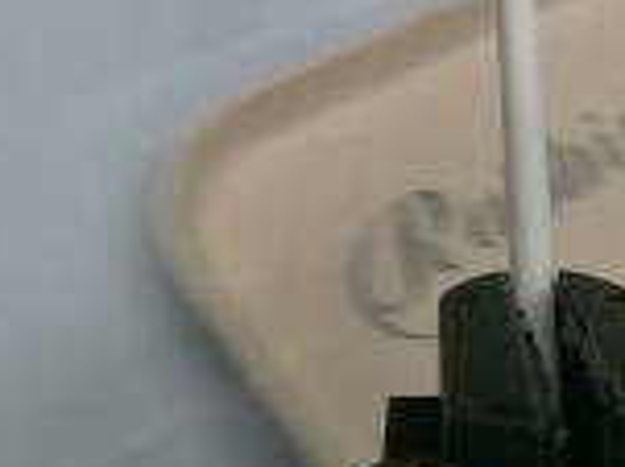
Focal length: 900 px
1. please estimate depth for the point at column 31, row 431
0.181 metres
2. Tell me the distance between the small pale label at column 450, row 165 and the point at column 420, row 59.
I'd need a view that shows the small pale label, and this one doesn't.
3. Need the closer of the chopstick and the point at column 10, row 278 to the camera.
the chopstick
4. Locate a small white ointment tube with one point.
This photo doesn't show any small white ointment tube.
